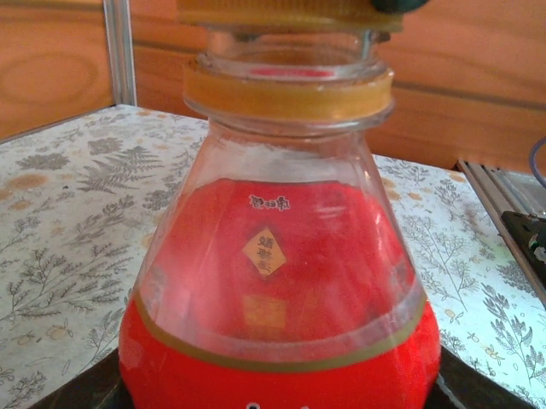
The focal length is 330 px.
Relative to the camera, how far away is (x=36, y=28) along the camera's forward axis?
549 millimetres

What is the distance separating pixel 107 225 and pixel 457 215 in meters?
0.444

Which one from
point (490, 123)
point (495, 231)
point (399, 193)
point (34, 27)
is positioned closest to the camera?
point (495, 231)

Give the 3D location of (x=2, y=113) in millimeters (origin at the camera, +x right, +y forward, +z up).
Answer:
(-433, 525, 144)

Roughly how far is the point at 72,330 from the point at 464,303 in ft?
1.083

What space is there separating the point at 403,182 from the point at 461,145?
20.3cm

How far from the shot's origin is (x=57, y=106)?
0.618m

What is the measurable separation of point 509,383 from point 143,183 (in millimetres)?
421

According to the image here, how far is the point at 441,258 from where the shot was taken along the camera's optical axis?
0.367m

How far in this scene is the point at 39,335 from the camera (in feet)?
0.755

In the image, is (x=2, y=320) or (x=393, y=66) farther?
(x=393, y=66)

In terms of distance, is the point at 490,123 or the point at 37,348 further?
the point at 490,123

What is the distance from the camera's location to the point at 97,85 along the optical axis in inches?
27.63

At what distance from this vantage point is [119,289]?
0.275 metres

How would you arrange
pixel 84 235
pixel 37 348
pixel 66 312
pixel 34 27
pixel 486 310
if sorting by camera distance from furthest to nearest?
pixel 34 27 > pixel 84 235 > pixel 486 310 > pixel 66 312 > pixel 37 348

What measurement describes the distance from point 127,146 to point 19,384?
0.392 metres

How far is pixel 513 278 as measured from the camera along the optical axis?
35.1 cm

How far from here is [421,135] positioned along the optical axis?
0.644 metres

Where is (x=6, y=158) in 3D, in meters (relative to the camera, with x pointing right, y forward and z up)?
(-0.362, 0.445, 0.062)

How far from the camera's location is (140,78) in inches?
29.23

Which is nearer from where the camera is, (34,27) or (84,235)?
(84,235)

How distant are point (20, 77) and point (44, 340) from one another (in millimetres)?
506

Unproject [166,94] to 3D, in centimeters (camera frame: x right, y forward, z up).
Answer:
(-23.8, 74.1, 24.5)
